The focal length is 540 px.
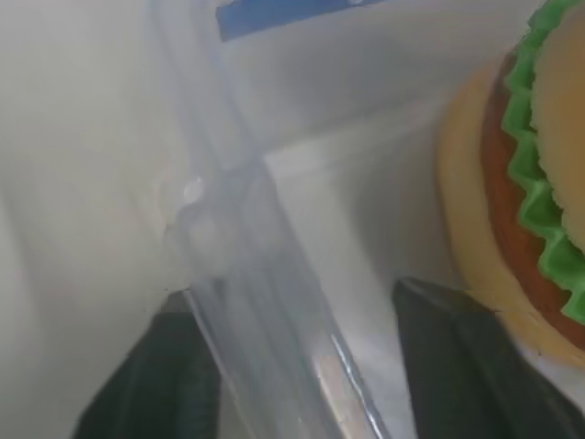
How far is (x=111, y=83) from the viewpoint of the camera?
0.124m

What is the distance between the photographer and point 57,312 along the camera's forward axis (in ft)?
0.350

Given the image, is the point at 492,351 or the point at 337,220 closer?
the point at 492,351

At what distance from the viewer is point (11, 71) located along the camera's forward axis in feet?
0.389

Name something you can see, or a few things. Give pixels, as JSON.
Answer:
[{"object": "food container", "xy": [289, 259]}]

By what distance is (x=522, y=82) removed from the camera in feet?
0.397

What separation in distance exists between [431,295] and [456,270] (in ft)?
0.193

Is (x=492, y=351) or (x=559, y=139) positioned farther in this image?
(x=559, y=139)

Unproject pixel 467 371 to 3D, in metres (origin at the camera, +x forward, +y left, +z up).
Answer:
(0.070, -0.023, -0.020)

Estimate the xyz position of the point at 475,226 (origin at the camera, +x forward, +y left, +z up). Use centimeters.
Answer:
(12.8, -4.3, -0.2)

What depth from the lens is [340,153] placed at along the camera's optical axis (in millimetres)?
142

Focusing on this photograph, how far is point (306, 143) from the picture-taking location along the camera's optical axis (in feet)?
0.456

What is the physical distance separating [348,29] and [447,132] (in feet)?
0.130

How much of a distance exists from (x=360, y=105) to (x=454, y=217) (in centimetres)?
3.9

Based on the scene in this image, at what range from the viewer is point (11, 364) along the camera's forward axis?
100 mm

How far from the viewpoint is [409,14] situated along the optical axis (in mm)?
158
